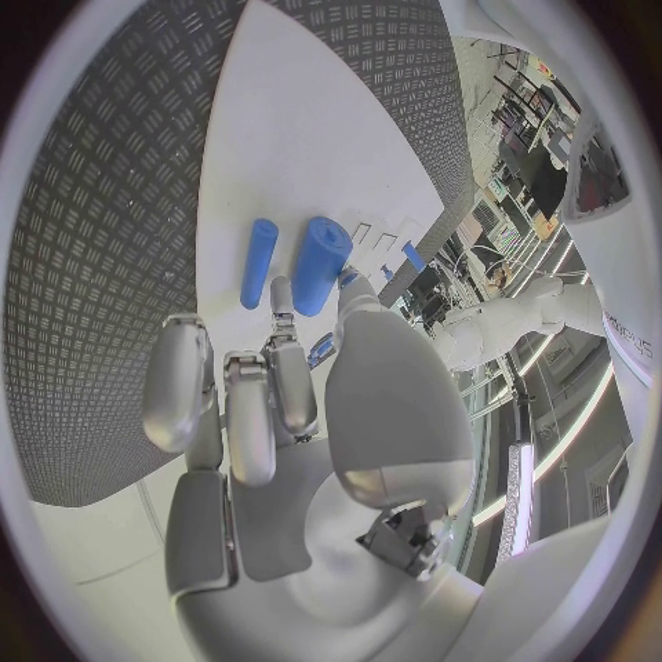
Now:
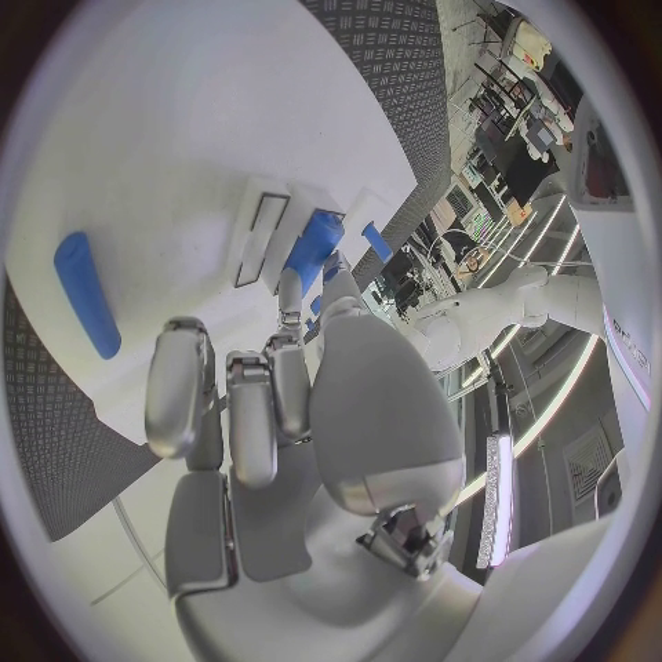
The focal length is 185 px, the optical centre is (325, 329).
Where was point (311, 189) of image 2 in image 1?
[377, 220]
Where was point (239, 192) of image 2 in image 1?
[343, 220]
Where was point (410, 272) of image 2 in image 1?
[437, 287]
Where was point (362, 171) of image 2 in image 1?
[406, 206]
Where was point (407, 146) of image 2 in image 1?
[437, 183]
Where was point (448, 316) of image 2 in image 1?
[472, 321]
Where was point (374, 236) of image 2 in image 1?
[411, 252]
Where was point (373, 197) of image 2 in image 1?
[411, 223]
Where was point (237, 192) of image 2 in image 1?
[342, 220]
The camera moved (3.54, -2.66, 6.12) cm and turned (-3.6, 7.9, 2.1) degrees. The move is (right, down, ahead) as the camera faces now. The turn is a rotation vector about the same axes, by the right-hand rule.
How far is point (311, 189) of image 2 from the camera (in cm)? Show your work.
Match in image 1: (377, 220)
Lens distortion: too large to triangulate
Depth by eye ~ 11.0 cm
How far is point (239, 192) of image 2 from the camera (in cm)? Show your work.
Match in image 1: (343, 220)
Lens distortion: too large to triangulate
Depth by eye ~ 7.6 cm
